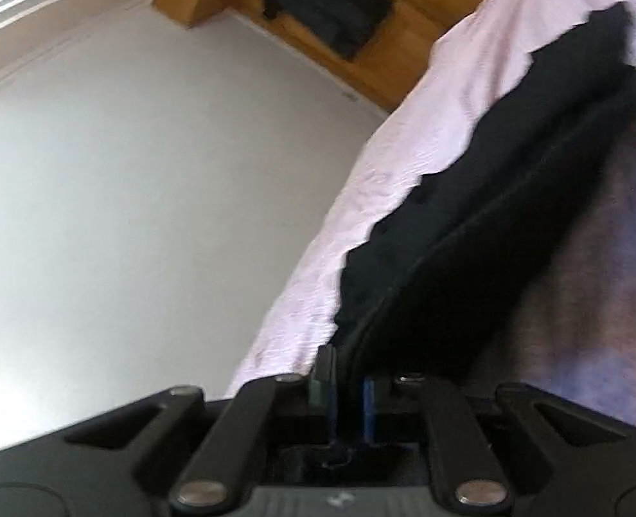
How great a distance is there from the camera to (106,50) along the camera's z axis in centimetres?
293.2

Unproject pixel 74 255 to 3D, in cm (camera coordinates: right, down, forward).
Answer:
(-121.3, -0.9, 216.2)

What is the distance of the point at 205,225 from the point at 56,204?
33.30 inches

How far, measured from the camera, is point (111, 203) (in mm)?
2404

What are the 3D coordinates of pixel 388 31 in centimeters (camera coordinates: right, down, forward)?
(53.1, -176.2, 339.4)

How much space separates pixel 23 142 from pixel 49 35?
899 millimetres

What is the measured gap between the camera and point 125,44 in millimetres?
3042

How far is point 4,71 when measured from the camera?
7.766ft

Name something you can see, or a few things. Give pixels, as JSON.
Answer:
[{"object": "black garment", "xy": [496, 204]}]

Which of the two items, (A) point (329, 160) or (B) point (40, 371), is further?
(A) point (329, 160)

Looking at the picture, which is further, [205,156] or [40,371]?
[205,156]

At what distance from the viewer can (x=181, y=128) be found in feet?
9.49

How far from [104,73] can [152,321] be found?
5.798ft

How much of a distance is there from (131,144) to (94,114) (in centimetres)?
33.6

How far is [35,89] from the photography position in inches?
98.08

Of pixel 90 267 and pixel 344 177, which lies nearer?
pixel 90 267

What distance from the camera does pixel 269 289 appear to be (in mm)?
2591

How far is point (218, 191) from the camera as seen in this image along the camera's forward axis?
277.1 centimetres
